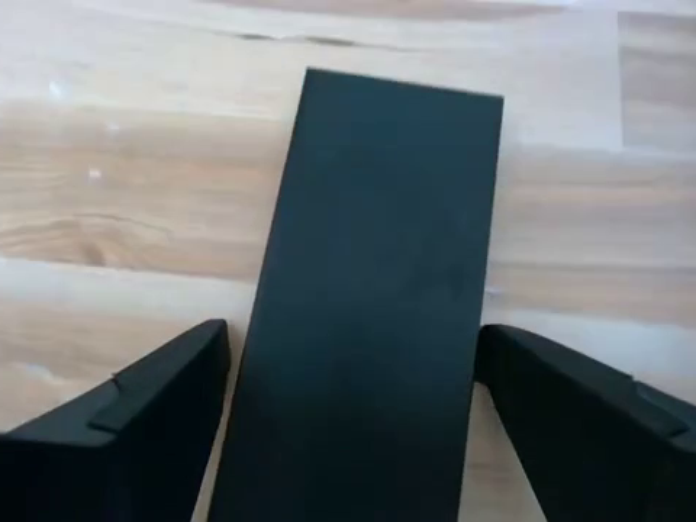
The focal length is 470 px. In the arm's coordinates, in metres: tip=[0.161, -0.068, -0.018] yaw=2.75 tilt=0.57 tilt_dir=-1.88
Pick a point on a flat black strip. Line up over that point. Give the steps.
Flat black strip: at (357, 290)
Going straight down, the gripper lands at: (370, 340)
Offset right in the image ≈ -0.003 m
Offset up in the image ≈ 0.011 m
Image right, in the arm's axes = (cos(yaw), sin(yaw)) = (cos(2.75), sin(2.75)) = (-0.924, 0.382)
Image up, in the arm's axes = (-sin(yaw), cos(yaw)) = (-0.382, -0.924)
Move = offset right × image right + offset up × image up = -0.003 × (-0.924, 0.382) + 0.011 × (-0.382, -0.924) = (-0.001, -0.011) m
Goal = tip + move = (0.161, -0.068) + (-0.001, -0.011) = (0.160, -0.079) m
Length of the move = √((-0.001)² + (-0.011)²) = 0.011 m
Lined up to begin with (within 0.02 m)? 0.011 < 0.02, so yes
